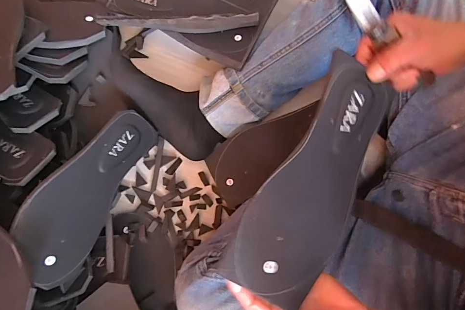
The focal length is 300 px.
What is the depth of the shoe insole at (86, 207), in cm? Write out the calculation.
Edge pixels: (137, 114), (35, 287)
Actual size: about 28.3 cm
Size in pixels = sqrt((137 - 35)^2 + (287 - 114)^2) = 201 px
Distance = focal length * actual size / size in pixels = 300 * 28.3 / 201 = 42.2 cm
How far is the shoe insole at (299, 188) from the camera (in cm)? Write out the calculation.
Edge pixels: (370, 81), (256, 294)
Actual size: about 24.8 cm
Size in pixels = sqrt((370 - 256)^2 + (294 - 81)^2) = 242 px
Distance = focal length * actual size / size in pixels = 300 * 24.8 / 242 = 30.7 cm
